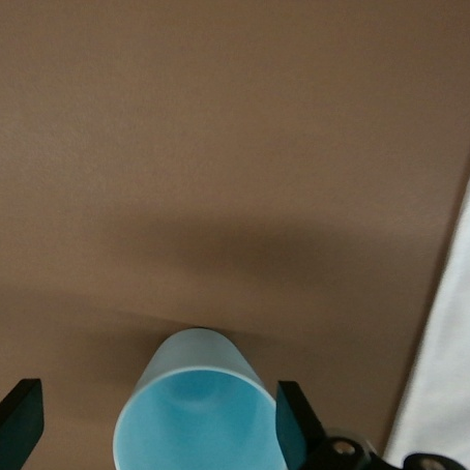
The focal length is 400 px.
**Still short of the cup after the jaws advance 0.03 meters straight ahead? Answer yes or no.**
yes

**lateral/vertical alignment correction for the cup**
right by 0.017 meters, down by 0.046 meters

